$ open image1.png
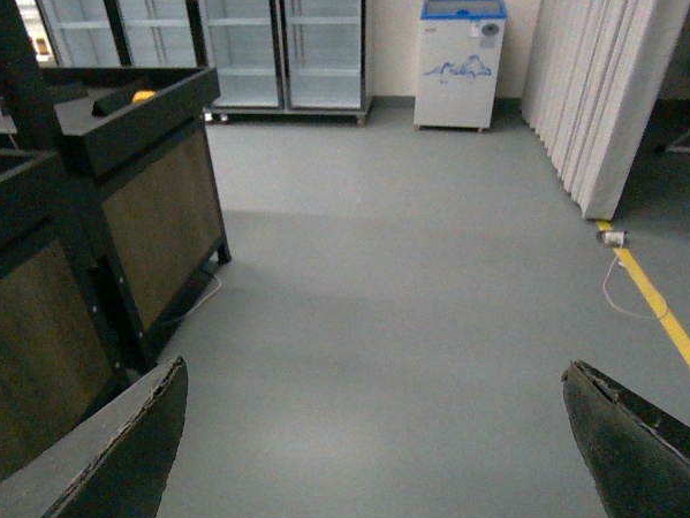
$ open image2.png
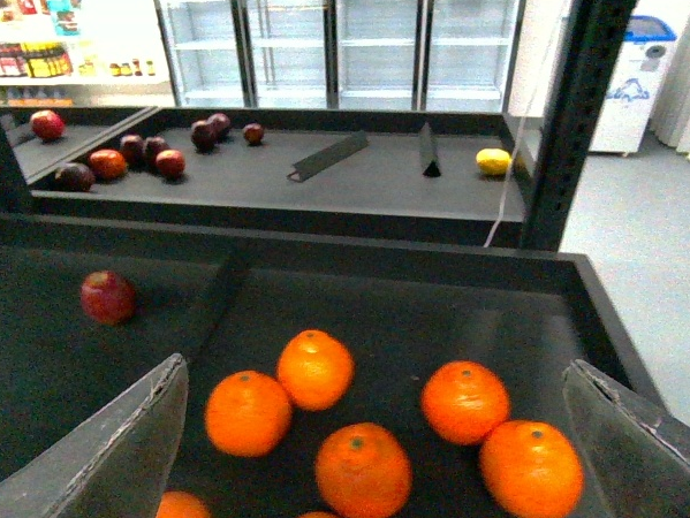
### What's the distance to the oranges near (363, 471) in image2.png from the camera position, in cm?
41.3 cm

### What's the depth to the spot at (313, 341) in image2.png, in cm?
55.3 cm

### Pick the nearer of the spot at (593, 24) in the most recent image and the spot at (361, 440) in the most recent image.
the spot at (361, 440) in the most recent image

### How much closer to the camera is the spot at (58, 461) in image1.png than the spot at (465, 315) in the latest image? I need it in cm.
67.3 cm

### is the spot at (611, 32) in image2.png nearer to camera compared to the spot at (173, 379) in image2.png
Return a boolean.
false

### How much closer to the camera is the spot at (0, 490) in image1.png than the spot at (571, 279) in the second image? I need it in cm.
69.6 cm

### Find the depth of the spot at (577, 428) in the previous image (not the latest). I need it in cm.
9.5 cm

